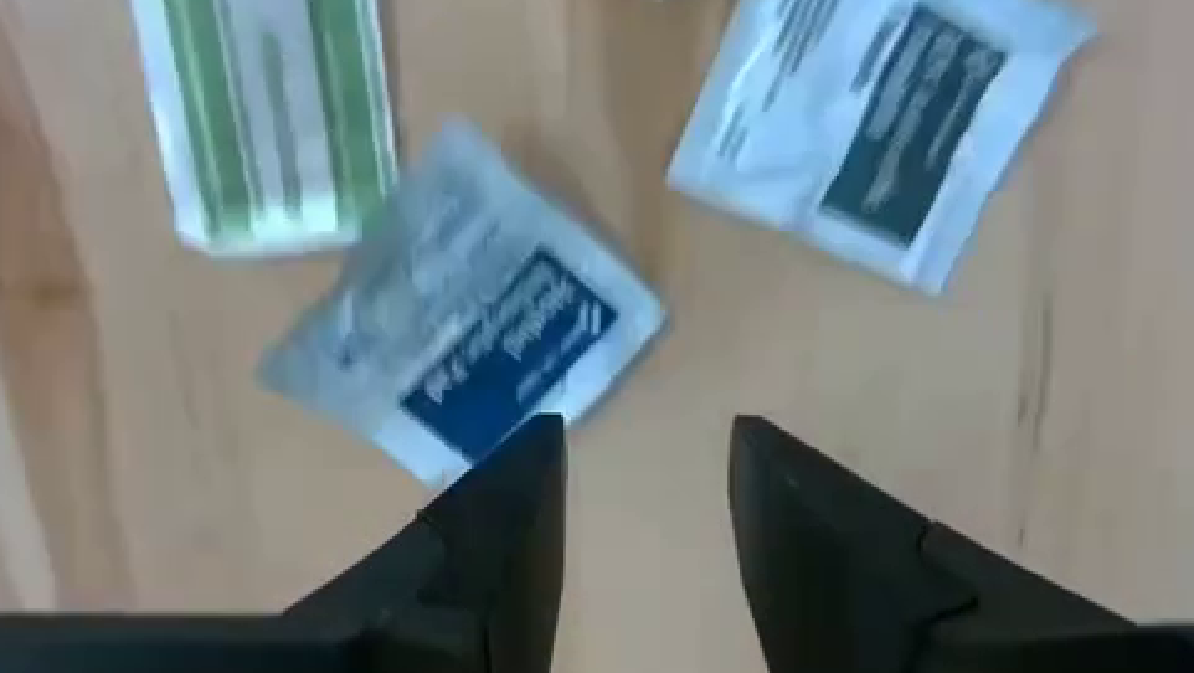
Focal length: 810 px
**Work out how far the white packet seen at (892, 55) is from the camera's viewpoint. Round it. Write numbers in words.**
Fourteen centimetres.

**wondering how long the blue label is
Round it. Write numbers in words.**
Four centimetres.

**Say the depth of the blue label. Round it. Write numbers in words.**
Fourteen centimetres.

